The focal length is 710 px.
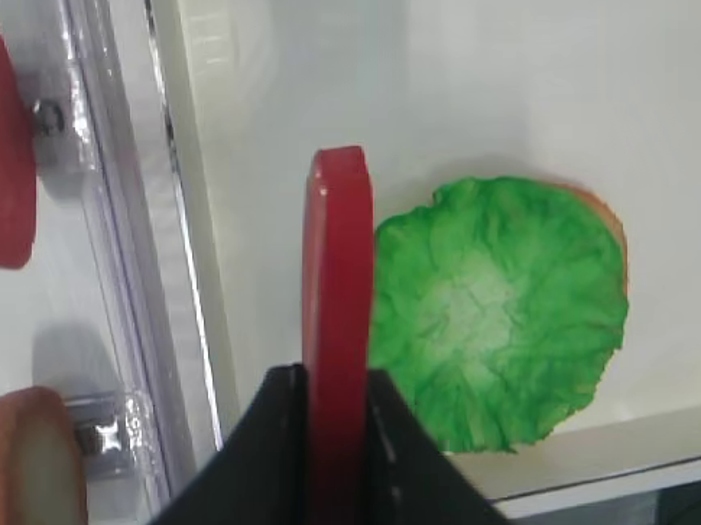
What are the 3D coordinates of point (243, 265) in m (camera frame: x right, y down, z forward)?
(-0.041, 0.001, 0.273)

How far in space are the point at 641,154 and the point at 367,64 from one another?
12.3 centimetres

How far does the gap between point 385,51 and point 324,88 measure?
26 millimetres

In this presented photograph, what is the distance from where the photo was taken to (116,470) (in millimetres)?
293

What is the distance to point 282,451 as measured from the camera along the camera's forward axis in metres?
0.09

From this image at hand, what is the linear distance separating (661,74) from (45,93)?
0.23 meters

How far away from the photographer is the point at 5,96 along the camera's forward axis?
0.696ft

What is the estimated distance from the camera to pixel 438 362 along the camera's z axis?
28.7 centimetres

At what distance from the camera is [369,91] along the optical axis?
0.26 meters

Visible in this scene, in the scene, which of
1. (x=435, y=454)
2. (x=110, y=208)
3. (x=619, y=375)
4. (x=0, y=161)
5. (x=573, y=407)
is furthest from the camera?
(x=619, y=375)

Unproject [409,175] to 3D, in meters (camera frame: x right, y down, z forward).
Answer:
(0.023, -0.034, 0.275)

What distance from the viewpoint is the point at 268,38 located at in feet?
0.80

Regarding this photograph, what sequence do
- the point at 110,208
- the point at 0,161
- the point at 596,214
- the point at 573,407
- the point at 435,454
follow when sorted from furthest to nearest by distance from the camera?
the point at 573,407 → the point at 596,214 → the point at 110,208 → the point at 0,161 → the point at 435,454

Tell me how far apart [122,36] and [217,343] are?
4.73 inches

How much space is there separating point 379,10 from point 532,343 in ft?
0.47

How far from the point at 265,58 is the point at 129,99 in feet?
0.16

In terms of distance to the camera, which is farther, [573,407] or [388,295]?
[573,407]

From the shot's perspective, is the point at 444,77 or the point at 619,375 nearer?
the point at 444,77

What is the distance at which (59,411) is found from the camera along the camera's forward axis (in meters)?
0.26

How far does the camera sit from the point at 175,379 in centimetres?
28.3

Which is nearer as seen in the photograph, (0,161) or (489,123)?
(0,161)

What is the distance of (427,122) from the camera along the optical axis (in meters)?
0.27

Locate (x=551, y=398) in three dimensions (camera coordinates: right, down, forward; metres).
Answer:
(0.084, 0.057, 0.305)
